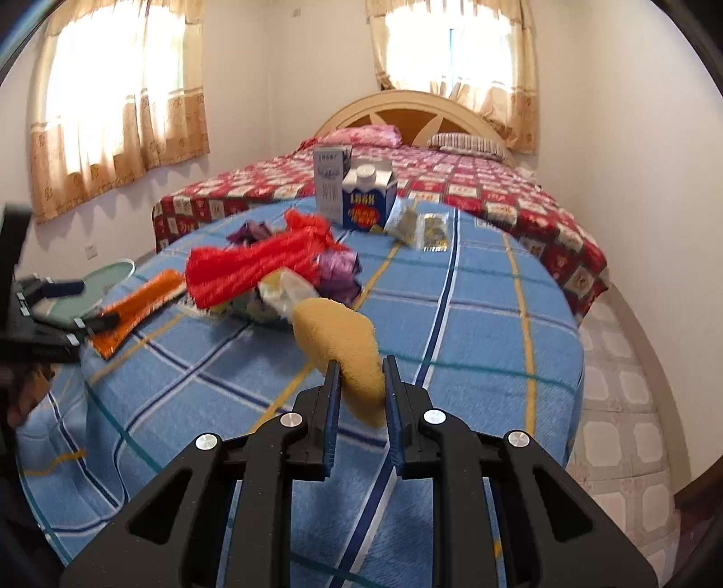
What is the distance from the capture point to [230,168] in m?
2.250

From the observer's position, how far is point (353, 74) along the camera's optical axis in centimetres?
204.1

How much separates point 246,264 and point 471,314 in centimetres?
19.3

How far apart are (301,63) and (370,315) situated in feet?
10.161

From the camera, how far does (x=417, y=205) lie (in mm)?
493

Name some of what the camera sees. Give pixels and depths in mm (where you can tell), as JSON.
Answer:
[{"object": "grey box", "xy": [332, 182], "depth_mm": 421}, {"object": "yellow sponge", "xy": [336, 348], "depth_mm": 120}, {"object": "red quilted bed", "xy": [475, 180]}, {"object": "blue carton", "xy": [368, 199], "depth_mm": 400}]

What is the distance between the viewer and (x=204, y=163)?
1946 millimetres

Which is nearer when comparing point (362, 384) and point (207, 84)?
point (362, 384)

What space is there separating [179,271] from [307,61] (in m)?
2.951

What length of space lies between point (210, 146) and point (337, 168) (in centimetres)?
226.9

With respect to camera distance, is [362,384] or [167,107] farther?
[167,107]

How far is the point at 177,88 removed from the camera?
1327mm

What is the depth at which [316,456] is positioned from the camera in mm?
62

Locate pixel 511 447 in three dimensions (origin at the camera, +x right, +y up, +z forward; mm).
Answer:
(40, -39, 57)

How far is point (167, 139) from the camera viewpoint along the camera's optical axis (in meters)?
1.457

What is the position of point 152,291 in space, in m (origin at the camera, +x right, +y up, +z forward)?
(-0.224, 0.005, 0.244)

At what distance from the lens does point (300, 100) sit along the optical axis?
2.325m

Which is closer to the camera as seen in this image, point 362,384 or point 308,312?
point 362,384
